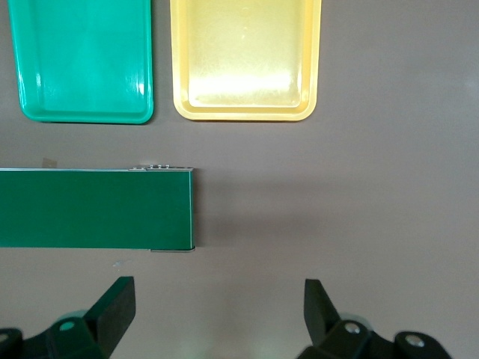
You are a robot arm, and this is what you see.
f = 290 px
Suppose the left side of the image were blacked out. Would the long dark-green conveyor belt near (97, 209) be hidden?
yes
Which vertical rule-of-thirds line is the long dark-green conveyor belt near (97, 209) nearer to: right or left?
left
